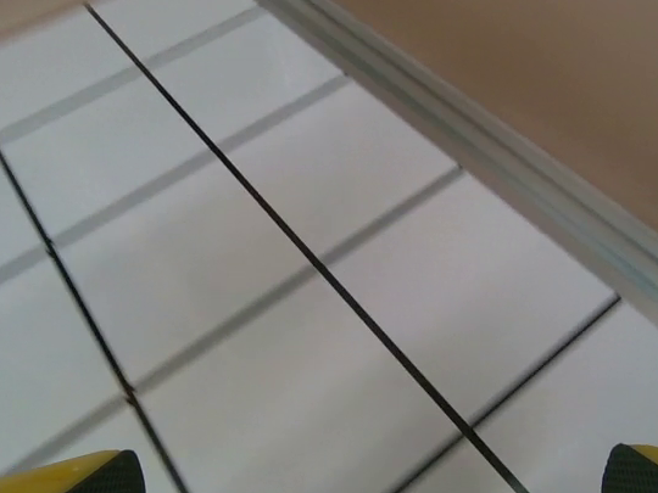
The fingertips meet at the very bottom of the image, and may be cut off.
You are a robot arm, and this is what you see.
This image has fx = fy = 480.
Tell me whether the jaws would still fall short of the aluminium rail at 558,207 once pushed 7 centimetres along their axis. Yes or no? yes
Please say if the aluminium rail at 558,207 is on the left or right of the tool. right
